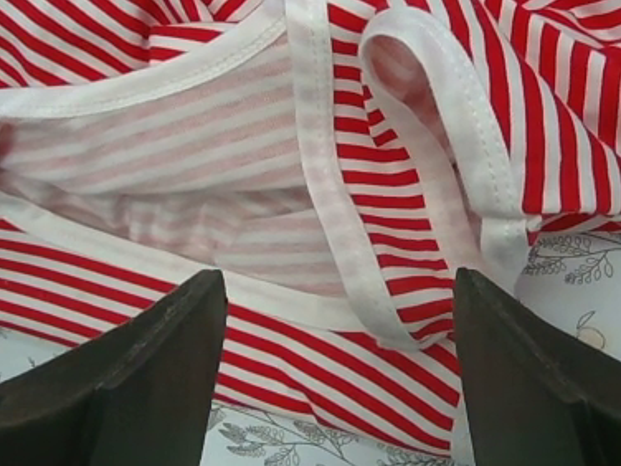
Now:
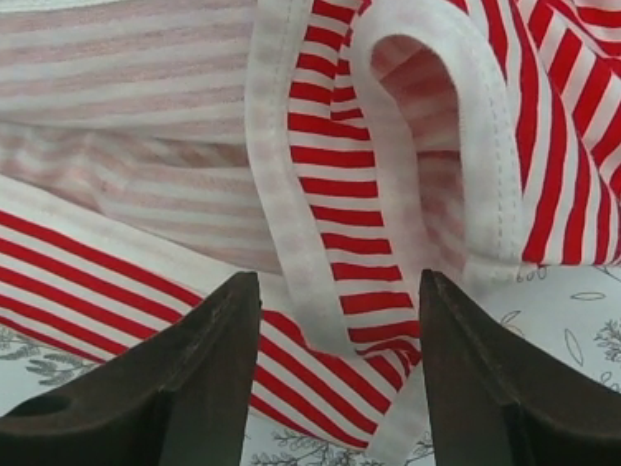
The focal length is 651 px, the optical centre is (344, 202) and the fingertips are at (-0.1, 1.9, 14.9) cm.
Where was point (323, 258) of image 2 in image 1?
[371, 253]
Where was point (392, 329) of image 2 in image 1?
[436, 307]
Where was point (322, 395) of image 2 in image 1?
[403, 399]
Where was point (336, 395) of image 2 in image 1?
[412, 396]
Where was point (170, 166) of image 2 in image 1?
[264, 218]
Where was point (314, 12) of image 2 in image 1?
[334, 51]
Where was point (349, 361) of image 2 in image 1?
[414, 357]
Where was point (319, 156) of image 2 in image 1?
[369, 177]
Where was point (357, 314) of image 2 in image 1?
[404, 297]
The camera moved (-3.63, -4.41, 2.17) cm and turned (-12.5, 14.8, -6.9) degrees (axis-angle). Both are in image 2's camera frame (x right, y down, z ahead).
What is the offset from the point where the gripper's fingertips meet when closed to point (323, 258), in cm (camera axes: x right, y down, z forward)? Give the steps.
Match in image 1: (371, 253)
Lens distortion: small
Corrected for the turn = (371, 253) rotated by (12.5, -14.8, 6.9) degrees = (202, 102)
Disparity in y = 102 − 258 = -156 px
Pixels from centre = 102 − 202 = -100 px
Depth = (focal length × move down − pixels from centre × move ahead) ÷ disparity = (651 × (-4.41) − (-100) × 2.17) ÷ (-156) = (-2870.91 − (-217)) ÷ (-156) = -2653.91 ÷ (-156) = 17.0 cm
Right of the camera = (x − centre x) × depth ÷ focal length = (323 − 344) × 17.0 ÷ 651 = -0.5 cm
Down from the camera = (y − centre y) × depth ÷ focal length = (258 − 202) × 17.0 ÷ 651 = 1.5 cm
Offset = (right, down, depth) − fingertips = (-0.5, 1.5, 17.0) − (-0.1, 1.9, 14.9) = (-0.4, -0.4, 2.1) cm
Would the fingertips close on that exact spot? no
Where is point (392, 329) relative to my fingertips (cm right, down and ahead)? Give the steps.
Match in image 1: (436, 307)
Lens distortion: small
Corrected for the turn = (436, 307) rotated by (12.5, -14.8, 6.9) degrees = (262, 164)
Disparity in y = 164 − 329 = -165 px
Pixels from centre = 164 − 202 = -38 px
Depth = (focal length × move down − pixels from centre × move ahead) ÷ disparity = (651 × (-4.41) − (-38) × 2.17) ÷ (-165) = (-2870.91 − (-82.46)) ÷ (-165) = -2788.45 ÷ (-165) = 16.9 cm
Right of the camera = (x − centre x) × depth ÷ focal length = (392 − 344) × 16.9 ÷ 651 = 1.2 cm
Down from the camera = (y − centre y) × depth ÷ focal length = (329 − 202) × 16.9 ÷ 651 = 3.3 cm
Offset = (right, down, depth) − fingertips = (1.2, 3.3, 16.9) − (-0.1, 1.9, 14.9) = (1.3, 1.4, 2.0) cm
Would the fingertips close on that exact spot? no
